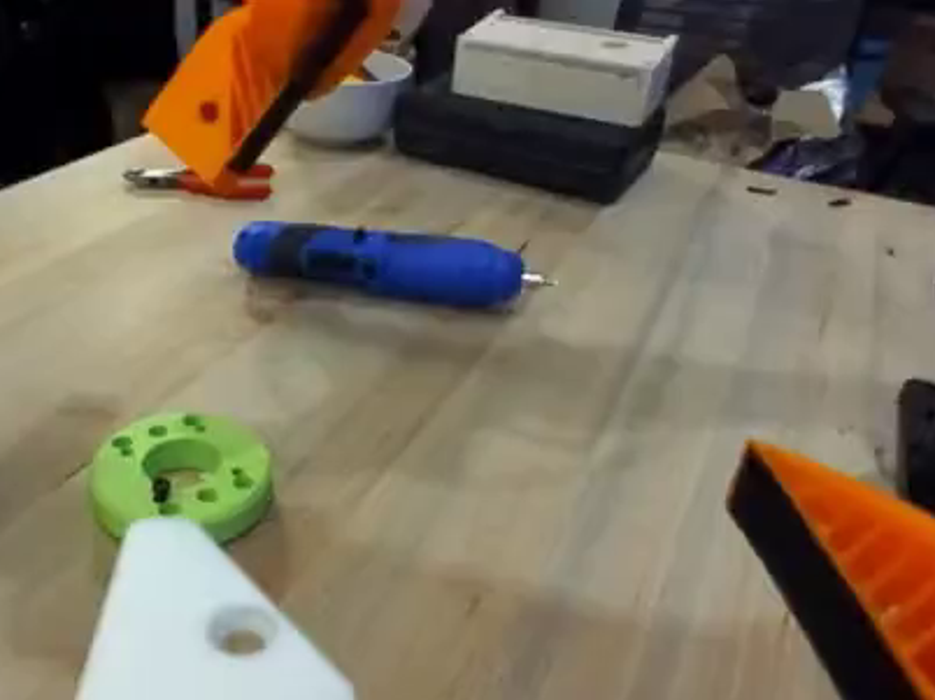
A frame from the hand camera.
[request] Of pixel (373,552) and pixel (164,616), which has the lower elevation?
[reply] pixel (373,552)
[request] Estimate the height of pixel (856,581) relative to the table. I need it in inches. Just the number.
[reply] 7.7
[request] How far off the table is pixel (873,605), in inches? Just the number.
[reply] 7.8
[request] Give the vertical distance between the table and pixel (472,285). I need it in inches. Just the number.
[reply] 1.0
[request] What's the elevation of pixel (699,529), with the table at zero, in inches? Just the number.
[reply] 0.0
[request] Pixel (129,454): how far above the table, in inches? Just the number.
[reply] 0.7
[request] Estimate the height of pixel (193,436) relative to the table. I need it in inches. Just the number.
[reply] 0.8
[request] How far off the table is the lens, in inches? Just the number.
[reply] 11.1
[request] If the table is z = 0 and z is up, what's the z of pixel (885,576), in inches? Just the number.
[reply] 7.9
